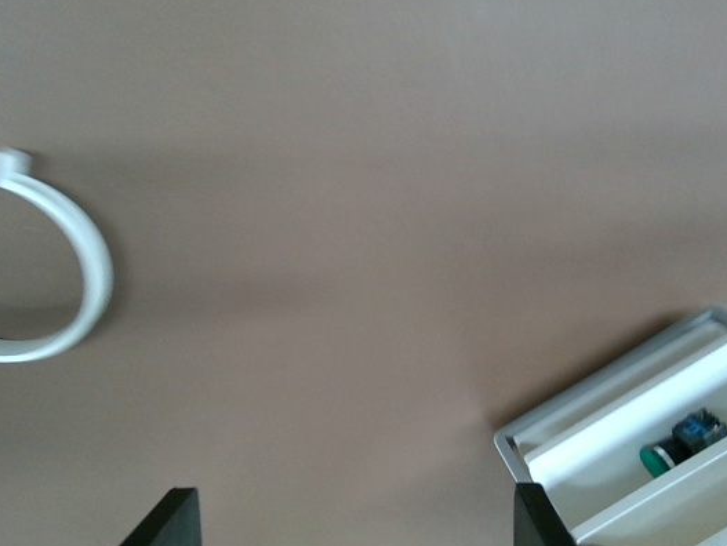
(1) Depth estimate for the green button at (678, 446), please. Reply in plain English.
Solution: The range from the camera to the green button at (678, 446) is 48 centimeters.
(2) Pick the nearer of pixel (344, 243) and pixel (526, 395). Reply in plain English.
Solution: Pixel (344, 243) and pixel (526, 395) differ in depth, and the closer of them is pixel (344, 243).
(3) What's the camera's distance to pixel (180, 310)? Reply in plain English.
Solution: The estimated depth of pixel (180, 310) from the camera is 48 centimeters.
